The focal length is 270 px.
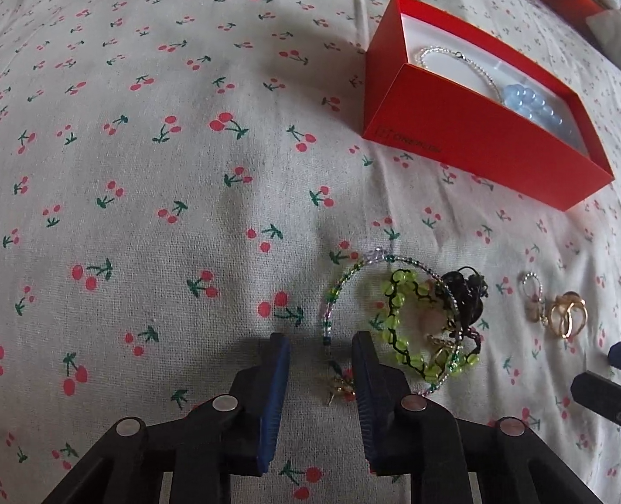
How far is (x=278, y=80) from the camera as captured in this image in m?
0.162

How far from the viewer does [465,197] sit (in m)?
0.170

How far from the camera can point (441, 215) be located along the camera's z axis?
15.9 cm

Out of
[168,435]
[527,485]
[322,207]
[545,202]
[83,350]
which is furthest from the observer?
[545,202]

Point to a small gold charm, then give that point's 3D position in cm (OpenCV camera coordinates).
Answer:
(339, 389), at (1.1, 5.4, 11.7)

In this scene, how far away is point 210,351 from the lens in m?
0.111

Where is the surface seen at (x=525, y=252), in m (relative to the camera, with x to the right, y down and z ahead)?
(0.131, 0.000, 0.164)

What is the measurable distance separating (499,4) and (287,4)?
32.5 centimetres

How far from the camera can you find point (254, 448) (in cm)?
6.5

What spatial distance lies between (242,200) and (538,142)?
0.535 ft

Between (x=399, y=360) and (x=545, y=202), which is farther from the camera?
(x=545, y=202)

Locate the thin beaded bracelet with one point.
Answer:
(354,268)

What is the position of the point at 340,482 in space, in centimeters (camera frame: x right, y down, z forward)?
(1.1, 8.9, 10.0)

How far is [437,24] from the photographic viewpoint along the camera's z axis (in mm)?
166

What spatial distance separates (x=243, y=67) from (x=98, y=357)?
16.4 centimetres

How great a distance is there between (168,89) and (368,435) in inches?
7.01

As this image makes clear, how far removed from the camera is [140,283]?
0.368 ft

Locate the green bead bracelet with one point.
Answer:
(404,322)

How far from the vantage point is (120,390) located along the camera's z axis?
98 mm

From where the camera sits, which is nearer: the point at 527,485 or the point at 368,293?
the point at 527,485
